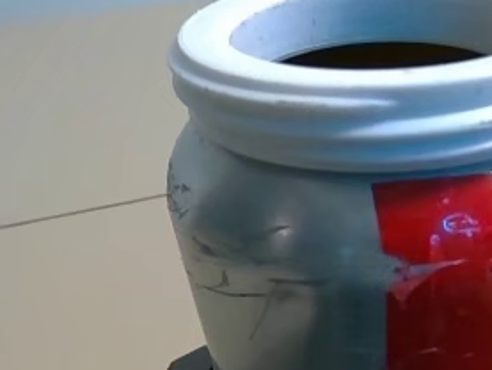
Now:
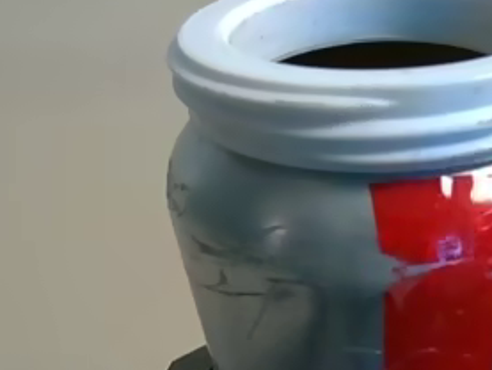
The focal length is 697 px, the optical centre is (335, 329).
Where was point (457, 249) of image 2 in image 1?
moved
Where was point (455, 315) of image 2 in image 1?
on the gripper
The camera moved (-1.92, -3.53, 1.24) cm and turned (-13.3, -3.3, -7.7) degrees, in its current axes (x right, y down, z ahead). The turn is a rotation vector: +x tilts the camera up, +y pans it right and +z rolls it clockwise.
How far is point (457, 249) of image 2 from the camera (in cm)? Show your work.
Match in image 1: it moved, so can't triangulate
Depth by eye ≈ 6.7 cm
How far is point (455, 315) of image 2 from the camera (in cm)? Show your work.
Match in image 1: it moves with the camera, so can't triangulate
Depth by eye ≈ 7.1 cm
